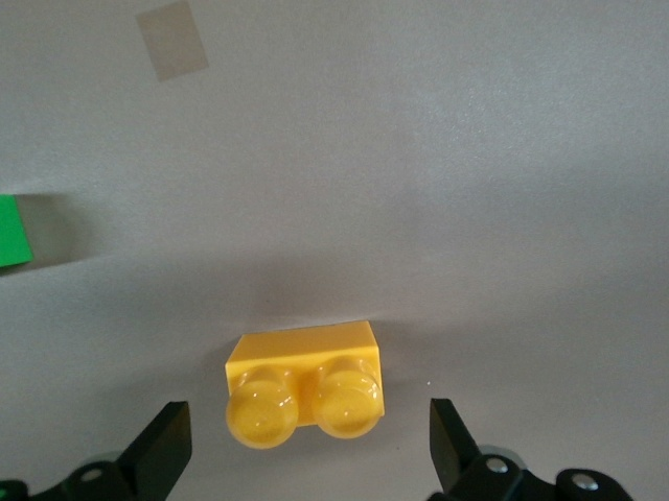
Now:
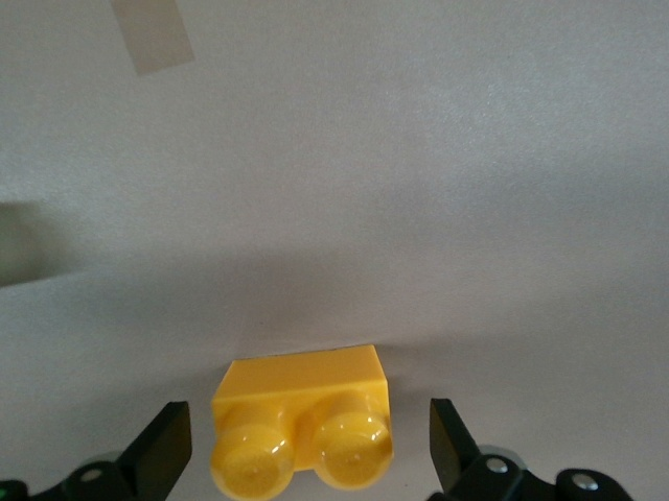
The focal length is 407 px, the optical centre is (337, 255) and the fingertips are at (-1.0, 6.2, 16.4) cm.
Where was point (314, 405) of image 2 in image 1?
[315, 368]
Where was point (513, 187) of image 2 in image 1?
[493, 179]
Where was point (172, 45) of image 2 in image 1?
[190, 54]
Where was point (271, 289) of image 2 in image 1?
[276, 271]
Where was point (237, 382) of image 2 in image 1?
[248, 350]
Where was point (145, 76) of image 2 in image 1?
[166, 81]
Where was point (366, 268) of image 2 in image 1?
[361, 252]
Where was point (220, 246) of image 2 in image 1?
[231, 232]
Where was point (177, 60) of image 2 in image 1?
[193, 67]
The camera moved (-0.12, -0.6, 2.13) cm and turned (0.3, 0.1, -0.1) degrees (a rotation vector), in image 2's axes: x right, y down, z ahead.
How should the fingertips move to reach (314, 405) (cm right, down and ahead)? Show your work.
Match in image 1: (315, 368)
Lens distortion: small
Without the rotation = (315, 368) rotated by (-0.3, -0.1, 0.1) degrees = (314, 370)
Shift in y = 370 − 405 = -35 px
Pixels from centre = 370 − 255 = 115 px
Depth = (focal length × move down − pixels from centre × move ahead) ÷ shift = (407 × (-0.6) − 115 × 2.13) ÷ (-35) = (-244.2 − 244.95) ÷ (-35) = -489.15 ÷ (-35) = 14.0 cm
Right of the camera = (x − centre x) × depth ÷ focal length = (314 − 337) × 14.0 ÷ 407 = -0.8 cm
Down from the camera = (y − centre y) × depth ÷ focal length = (405 − 255) × 14.0 ÷ 407 = 5.2 cm
From the fingertips = (right, down, depth) − fingertips = (-0.8, 5.2, 14.0) − (-1.0, 6.2, 16.4) = (0.2, -1.0, -2.4) cm
If I closed now, would that point be between the fingertips? maybe
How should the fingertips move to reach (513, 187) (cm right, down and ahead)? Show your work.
Match in image 1: (493, 179)
Lens distortion: small
Without the rotation = (493, 179) rotated by (-0.3, -0.1, 0.1) degrees = (492, 182)
Shift in x = 492 − 513 = -21 px
Pixels from centre = 492 − 337 = 155 px
Depth = (focal length × move right − pixels from centre × move ahead) ÷ shift = (407 × (-0.12) − 155 × 2.13) ÷ (-21) = (-48.84 − 330.15) ÷ (-21) = -378.99 ÷ (-21) = 18.0 cm
Right of the camera = (x − centre x) × depth ÷ focal length = (513 − 337) × 18.0 ÷ 407 = 7.8 cm
Down from the camera = (y − centre y) × depth ÷ focal length = (187 − 255) × 18.0 ÷ 407 = -3.0 cm
From the fingertips = (right, down, depth) − fingertips = (7.8, -3.0, 18.0) − (-1.0, 6.2, 16.4) = (8.8, -9.2, 1.6) cm
If I closed now, would that point be between the fingertips? no
